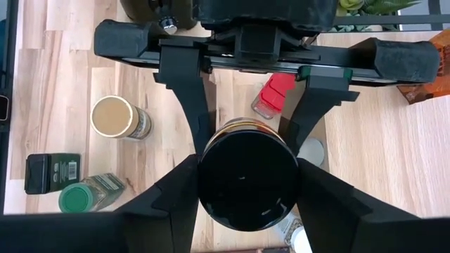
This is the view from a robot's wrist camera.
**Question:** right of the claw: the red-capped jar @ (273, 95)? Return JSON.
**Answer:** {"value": true}

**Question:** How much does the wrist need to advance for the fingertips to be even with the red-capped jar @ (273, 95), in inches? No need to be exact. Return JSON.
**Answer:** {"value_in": 10}

